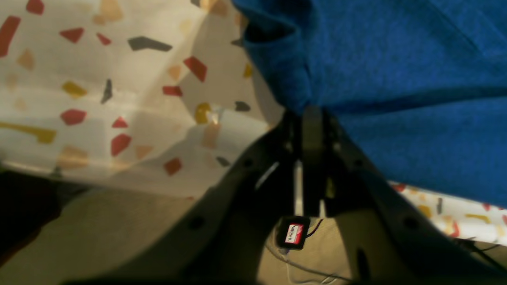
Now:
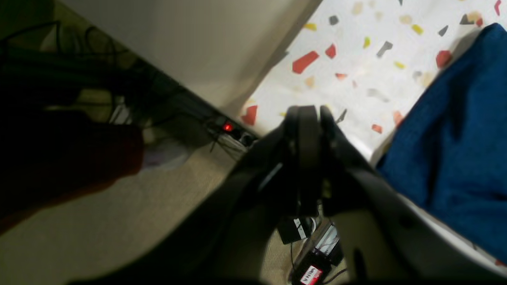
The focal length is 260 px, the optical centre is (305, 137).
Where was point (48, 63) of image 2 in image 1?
out of view
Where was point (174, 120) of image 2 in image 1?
hidden
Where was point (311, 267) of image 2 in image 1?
[291, 226]
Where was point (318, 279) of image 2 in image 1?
[301, 234]
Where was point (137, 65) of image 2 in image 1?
hidden
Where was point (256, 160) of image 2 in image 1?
on the gripper
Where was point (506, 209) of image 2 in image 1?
[387, 126]
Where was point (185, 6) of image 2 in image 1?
out of view
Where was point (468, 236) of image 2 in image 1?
hidden
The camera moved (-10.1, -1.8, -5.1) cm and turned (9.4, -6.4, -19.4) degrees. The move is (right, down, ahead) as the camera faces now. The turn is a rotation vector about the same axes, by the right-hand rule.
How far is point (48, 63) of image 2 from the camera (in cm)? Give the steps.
In image 1: out of view, so can't triangulate
Depth by eye ≈ 48.1 cm
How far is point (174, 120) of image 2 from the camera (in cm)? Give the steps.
In image 1: hidden, so can't triangulate
Depth by eye ≈ 92.6 cm
